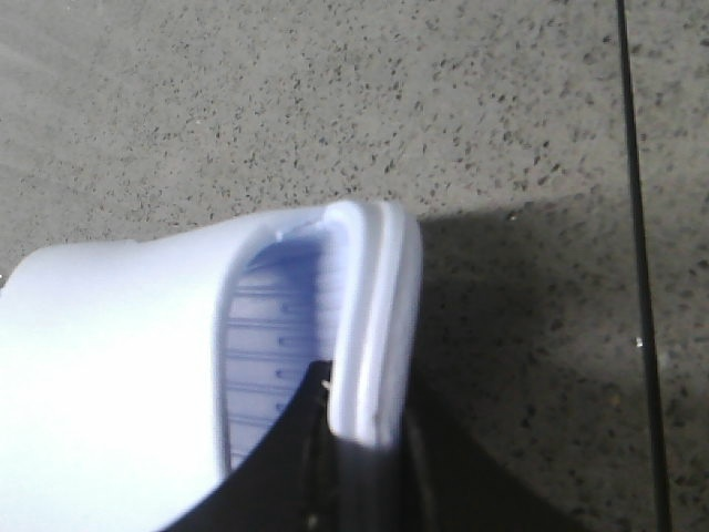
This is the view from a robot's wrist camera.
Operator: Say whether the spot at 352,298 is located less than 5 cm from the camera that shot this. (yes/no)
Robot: No.
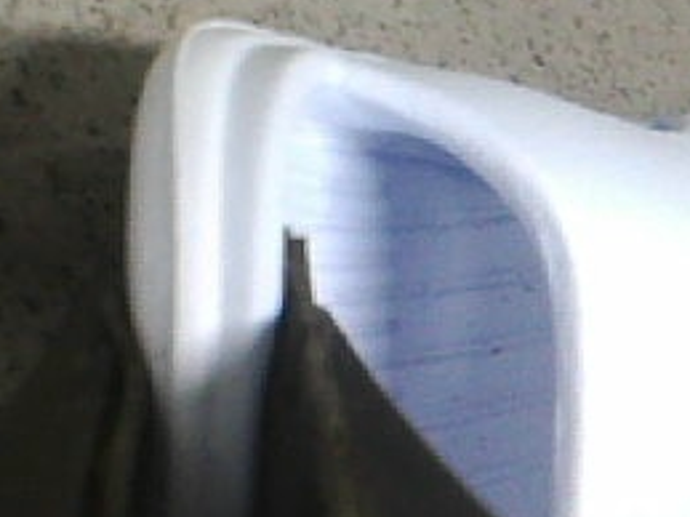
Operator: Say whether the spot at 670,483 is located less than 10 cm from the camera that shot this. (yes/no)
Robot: No.
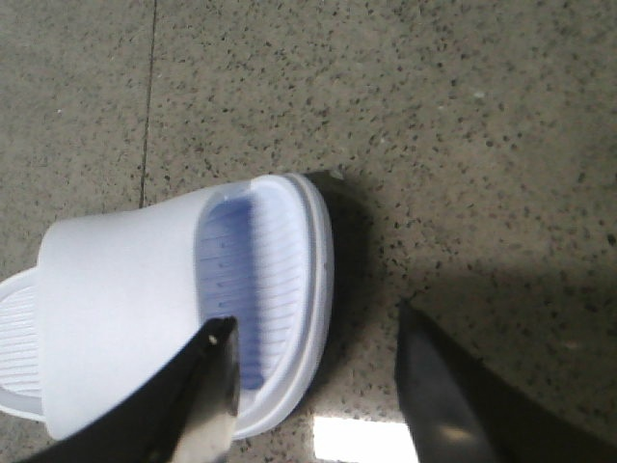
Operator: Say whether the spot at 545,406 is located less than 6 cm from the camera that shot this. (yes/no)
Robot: No.
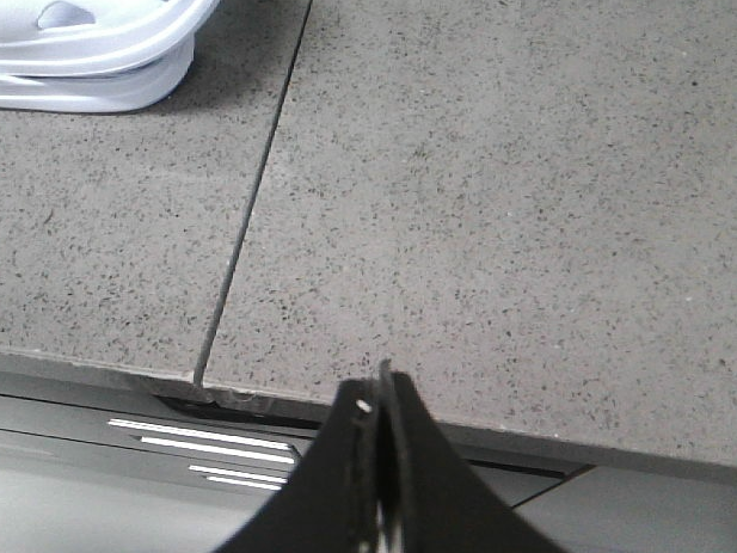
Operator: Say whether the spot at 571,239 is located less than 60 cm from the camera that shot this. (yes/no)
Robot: Yes.
